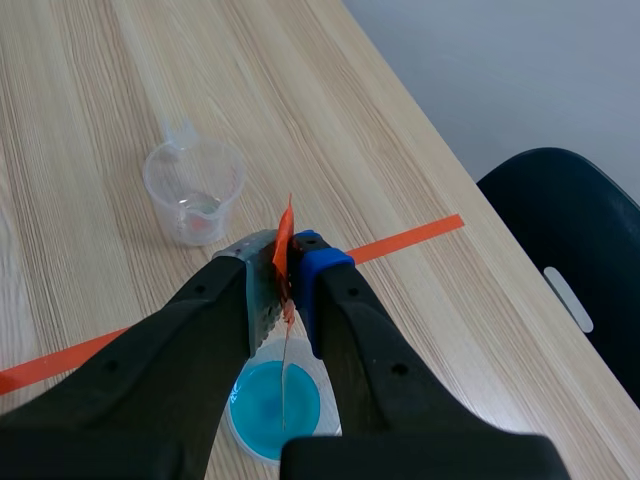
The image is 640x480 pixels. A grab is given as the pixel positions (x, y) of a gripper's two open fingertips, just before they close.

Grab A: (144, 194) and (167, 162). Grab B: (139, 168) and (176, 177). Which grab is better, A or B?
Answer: B

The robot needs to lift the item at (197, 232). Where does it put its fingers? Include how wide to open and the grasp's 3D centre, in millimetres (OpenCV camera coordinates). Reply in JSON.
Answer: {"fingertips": [[132, 177], [180, 177]], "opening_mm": 46, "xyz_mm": [-172, -61, 396]}

